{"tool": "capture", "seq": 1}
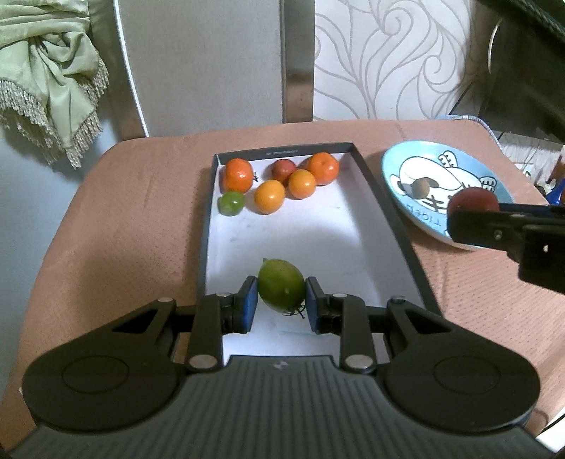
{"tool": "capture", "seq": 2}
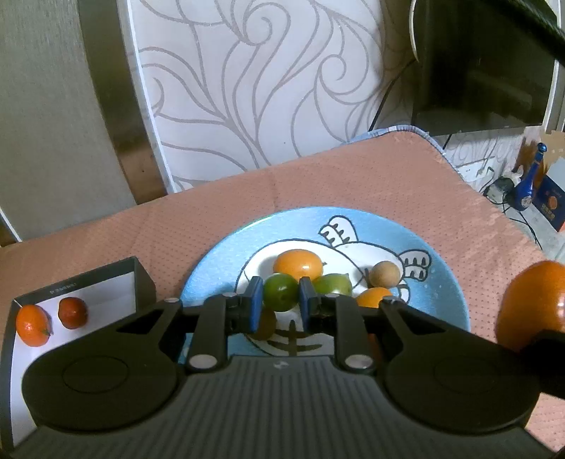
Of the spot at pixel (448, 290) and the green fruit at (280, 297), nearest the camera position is the green fruit at (280, 297).
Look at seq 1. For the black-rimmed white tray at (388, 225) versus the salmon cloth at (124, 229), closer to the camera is the black-rimmed white tray.
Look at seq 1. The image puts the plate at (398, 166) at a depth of 333 mm.
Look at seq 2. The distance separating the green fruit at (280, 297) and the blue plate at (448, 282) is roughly 130 mm.
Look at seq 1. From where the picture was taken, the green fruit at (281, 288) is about 146 mm away.
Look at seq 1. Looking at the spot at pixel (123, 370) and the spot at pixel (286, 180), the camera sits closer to the spot at pixel (123, 370).
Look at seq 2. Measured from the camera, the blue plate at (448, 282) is 168 mm away.
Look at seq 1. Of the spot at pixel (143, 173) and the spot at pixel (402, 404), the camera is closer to the spot at pixel (402, 404).
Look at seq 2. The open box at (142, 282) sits 189 mm from the camera.
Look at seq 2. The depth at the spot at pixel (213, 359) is 62 mm.
